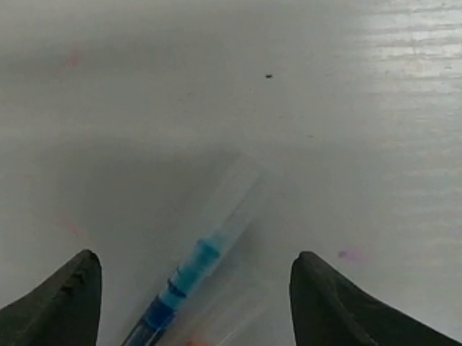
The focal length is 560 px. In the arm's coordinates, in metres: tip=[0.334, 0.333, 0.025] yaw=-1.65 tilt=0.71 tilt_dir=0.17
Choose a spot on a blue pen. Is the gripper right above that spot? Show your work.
Blue pen: pixel (210, 250)
Going straight down, the gripper lands at: (221, 230)
Error right in the image ≈ -0.003 m
Error up in the image ≈ -0.007 m
Image right, in the arm's axes = (cos(yaw), sin(yaw)) = (cos(-1.65), sin(-1.65)) = (-0.079, -0.997)
Image up, in the arm's axes = (-sin(yaw), cos(yaw)) = (0.997, -0.079)
Move = error right · image right + error up · image up = -0.003 · (-0.079, -0.997) + (-0.007) · (0.997, -0.079) = (-0.007, 0.004) m
Target = tip + move = (0.334, 0.333) + (-0.007, 0.004) = (0.327, 0.337) m
Length of the move = √((-0.007)² + 0.004²) = 0.008 m
Lined up (within 0.02 m)? 0.008 < 0.02, so yes
